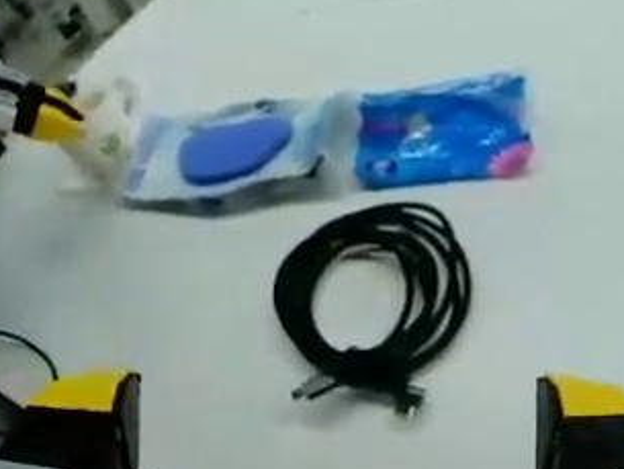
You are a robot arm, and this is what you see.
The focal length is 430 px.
The straight-line distance between the bag at [226, 154] and the cup at [103, 140] is 13 cm.
The straight-line distance between point [432, 93] and the packet at [440, 128] is 3 cm.
The straight-line distance between point [616, 252] and point [365, 343] is 15 cm.
The straight-line distance between point [326, 244] and point [297, 99] is 18 cm.
The straight-line distance between point [447, 367] and point [557, 347] is 6 cm.
The depth of the bag at [226, 154] is 36 cm.
Of the pair the packet at [440, 128] and the cup at [103, 140], the one farther out is the cup.
